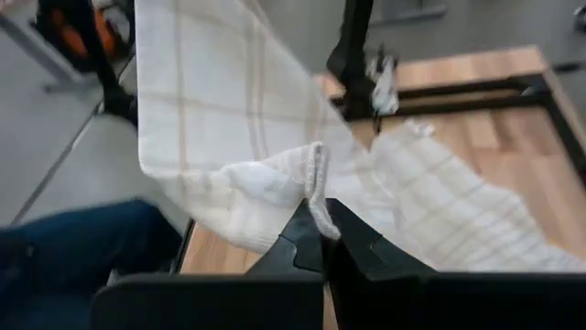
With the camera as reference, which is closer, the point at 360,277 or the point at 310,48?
the point at 360,277

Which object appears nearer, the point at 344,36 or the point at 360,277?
the point at 360,277

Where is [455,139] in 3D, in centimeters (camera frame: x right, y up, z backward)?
(34.9, 5.1, -62.2)

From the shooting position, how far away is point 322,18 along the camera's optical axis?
2459 millimetres

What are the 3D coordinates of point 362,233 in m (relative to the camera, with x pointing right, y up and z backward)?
(0.018, -0.018, -0.074)

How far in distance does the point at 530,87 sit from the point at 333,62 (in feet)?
1.435

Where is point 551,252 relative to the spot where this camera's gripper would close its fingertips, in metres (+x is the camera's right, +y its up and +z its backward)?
(0.379, -0.115, -0.326)

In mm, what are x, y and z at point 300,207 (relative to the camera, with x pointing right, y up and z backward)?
(3, -14, -93)

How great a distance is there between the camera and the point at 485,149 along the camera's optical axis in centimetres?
58.9

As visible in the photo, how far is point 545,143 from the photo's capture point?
1.855 ft

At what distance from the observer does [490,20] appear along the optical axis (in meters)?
1.912

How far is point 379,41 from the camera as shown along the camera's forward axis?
82.37 inches

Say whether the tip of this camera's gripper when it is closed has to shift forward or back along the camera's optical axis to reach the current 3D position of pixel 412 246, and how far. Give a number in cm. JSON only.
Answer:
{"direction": "forward", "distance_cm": 34.5}

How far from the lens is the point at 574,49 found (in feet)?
5.231

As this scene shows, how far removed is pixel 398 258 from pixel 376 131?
62.9 cm

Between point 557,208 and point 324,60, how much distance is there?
182.3 cm

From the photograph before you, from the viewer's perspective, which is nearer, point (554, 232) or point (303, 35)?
point (554, 232)

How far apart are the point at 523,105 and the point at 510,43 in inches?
59.69

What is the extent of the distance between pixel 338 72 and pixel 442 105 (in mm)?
265

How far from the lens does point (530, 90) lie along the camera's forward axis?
0.628 meters

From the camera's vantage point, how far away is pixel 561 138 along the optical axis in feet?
1.834

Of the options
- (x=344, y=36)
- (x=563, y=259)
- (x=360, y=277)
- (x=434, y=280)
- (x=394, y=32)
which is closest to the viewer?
(x=434, y=280)

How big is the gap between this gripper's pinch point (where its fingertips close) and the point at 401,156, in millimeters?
517

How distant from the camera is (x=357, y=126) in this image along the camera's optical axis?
683 mm

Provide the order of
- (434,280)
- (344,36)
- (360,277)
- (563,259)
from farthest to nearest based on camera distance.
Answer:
(344,36)
(563,259)
(360,277)
(434,280)

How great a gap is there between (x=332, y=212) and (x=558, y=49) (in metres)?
2.234

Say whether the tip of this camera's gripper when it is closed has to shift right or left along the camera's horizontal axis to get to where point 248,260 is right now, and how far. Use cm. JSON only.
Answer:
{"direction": "left", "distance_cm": 9.7}
